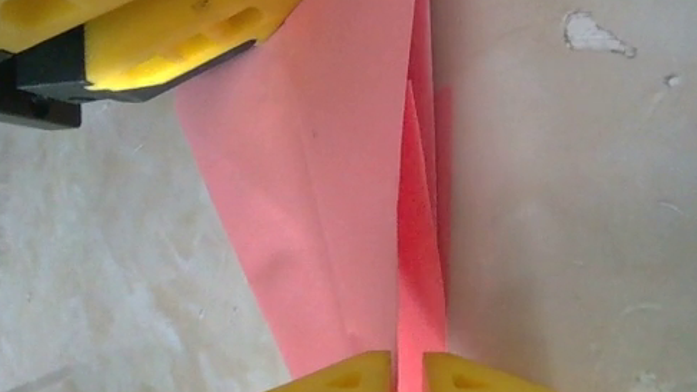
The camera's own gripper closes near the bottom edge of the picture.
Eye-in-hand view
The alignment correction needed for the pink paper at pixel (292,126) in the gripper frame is 2.7cm left and 2.4cm up.
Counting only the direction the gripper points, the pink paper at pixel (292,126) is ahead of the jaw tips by 5.4cm.
